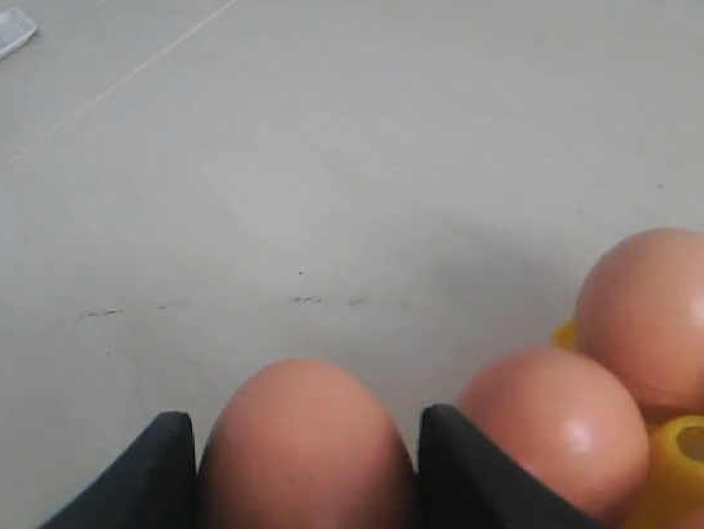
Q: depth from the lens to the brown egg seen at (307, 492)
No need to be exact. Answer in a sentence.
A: The camera is separated from the brown egg seen at (307, 492) by 10 cm.
